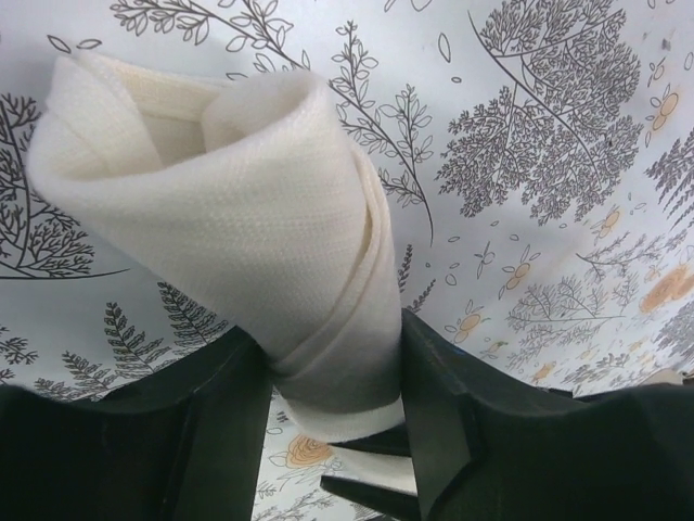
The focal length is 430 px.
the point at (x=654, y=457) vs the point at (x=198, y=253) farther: The point at (x=198, y=253)
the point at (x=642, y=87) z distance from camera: 172 millimetres
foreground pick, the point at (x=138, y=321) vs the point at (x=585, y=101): The point at (x=138, y=321)
